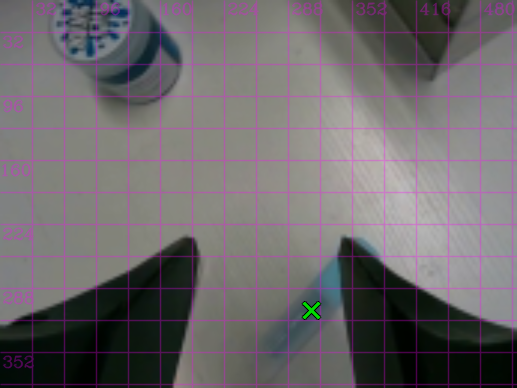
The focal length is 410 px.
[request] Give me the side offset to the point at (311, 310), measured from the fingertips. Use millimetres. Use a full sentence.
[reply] The sideways correction needed to align the end effector with the point at (311, 310) is 24mm to the right.
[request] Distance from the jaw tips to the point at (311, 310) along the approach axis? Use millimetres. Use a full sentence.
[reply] Ignoring sideways offset, the point at (311, 310) is ahead of the fingertips along the gripper's pointing direction by 35mm.
